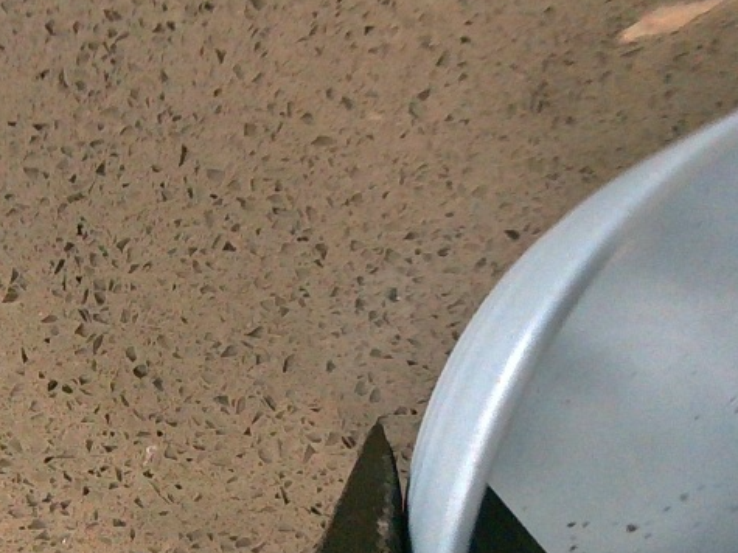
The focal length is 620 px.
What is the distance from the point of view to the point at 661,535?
0.132m

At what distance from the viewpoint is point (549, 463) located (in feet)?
0.415

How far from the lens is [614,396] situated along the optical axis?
0.128m

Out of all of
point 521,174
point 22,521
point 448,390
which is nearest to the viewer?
point 448,390

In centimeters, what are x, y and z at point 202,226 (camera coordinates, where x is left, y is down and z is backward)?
(3.4, -1.0, -12.5)

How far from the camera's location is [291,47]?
131 millimetres

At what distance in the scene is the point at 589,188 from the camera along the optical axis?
0.463ft

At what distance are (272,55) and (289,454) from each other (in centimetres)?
8.2

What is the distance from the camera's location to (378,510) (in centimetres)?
7.5

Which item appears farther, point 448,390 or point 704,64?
point 704,64

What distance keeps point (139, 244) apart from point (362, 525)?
3.01 inches

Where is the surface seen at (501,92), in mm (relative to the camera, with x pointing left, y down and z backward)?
(-29, -40, -139)

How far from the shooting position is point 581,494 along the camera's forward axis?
5.07 inches

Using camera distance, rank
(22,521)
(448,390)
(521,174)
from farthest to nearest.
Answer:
1. (521,174)
2. (22,521)
3. (448,390)

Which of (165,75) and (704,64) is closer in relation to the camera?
(165,75)

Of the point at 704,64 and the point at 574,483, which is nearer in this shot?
the point at 574,483

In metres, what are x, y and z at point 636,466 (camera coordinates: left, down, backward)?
(-0.057, 0.040, -0.131)

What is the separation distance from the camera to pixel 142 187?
0.123m

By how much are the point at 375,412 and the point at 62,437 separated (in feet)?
0.206

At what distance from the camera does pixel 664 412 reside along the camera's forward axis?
130mm

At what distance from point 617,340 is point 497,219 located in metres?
0.035

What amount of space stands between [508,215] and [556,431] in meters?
0.047

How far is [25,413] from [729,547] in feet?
0.491
